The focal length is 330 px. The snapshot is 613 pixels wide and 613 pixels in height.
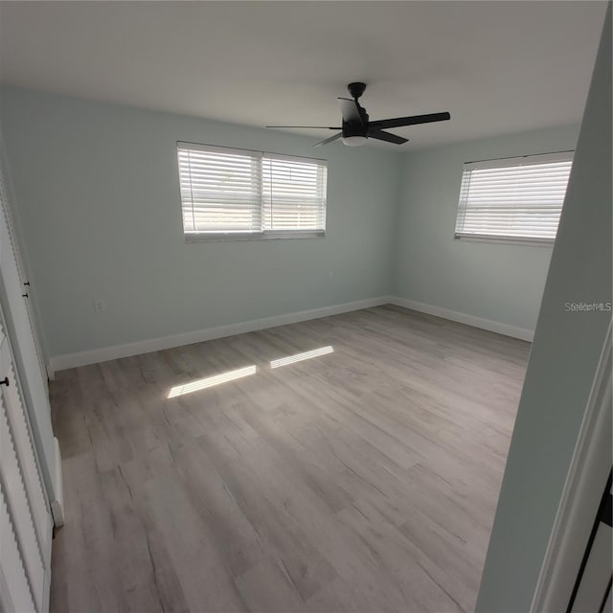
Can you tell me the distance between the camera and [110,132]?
9.48ft

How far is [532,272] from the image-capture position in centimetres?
389

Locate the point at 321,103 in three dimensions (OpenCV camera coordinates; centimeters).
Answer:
(12, -166, 271)

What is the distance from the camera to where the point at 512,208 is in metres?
3.97

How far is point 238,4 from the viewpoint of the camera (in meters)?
1.46

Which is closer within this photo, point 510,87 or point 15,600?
point 15,600

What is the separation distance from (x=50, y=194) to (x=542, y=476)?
359 centimetres

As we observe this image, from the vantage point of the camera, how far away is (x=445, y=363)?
11.1 feet

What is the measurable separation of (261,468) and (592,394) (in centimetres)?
176

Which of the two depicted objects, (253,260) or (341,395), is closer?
(341,395)

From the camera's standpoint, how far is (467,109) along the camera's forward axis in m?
2.87

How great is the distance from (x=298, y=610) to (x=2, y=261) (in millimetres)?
1726

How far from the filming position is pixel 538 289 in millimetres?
3840

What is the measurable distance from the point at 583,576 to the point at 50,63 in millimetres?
3248

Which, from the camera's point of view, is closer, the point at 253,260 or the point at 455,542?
the point at 455,542

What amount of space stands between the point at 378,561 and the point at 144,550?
1.03m

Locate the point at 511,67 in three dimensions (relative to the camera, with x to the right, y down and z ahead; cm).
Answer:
(125, -145, 201)

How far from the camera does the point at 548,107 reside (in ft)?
9.14

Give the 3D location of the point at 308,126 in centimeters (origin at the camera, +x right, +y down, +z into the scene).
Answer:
(2, -180, 332)

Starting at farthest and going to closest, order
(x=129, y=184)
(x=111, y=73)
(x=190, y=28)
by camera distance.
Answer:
(x=129, y=184) → (x=111, y=73) → (x=190, y=28)

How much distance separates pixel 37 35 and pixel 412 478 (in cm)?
312

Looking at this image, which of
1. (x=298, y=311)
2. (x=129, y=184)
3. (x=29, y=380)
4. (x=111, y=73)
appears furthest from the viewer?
(x=298, y=311)

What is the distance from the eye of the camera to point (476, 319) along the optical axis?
4488 millimetres
